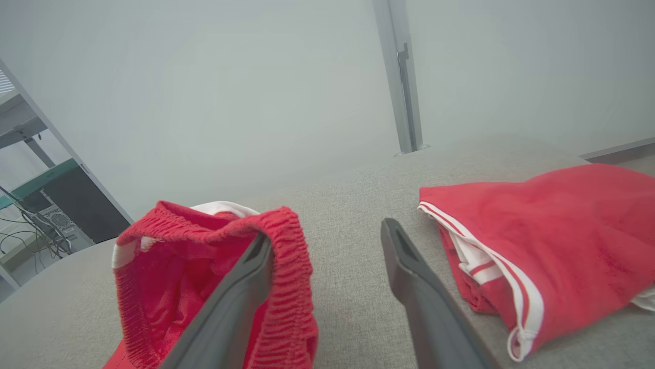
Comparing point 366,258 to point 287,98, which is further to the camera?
point 287,98

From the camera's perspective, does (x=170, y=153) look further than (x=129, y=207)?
No

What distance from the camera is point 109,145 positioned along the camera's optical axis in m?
0.757

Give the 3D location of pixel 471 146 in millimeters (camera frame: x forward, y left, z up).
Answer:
(390, -226, 93)

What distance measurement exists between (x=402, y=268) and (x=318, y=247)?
0.670 ft

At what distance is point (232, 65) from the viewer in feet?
2.061

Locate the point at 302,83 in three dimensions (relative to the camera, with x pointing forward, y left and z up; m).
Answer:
(0.645, 0.062, 0.314)

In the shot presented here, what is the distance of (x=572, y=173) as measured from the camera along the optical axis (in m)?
0.223

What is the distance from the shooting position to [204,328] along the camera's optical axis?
6.3 centimetres

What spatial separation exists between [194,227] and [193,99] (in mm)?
682

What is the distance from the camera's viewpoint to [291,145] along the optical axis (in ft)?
2.416

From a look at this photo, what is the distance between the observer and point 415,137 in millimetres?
711

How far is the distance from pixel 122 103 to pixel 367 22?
68.3cm

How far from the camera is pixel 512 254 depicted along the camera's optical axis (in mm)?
169

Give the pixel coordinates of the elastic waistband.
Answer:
(287, 266)

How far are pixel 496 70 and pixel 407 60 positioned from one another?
226 mm

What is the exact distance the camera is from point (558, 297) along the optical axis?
0.440 feet

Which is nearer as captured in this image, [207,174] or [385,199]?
[385,199]
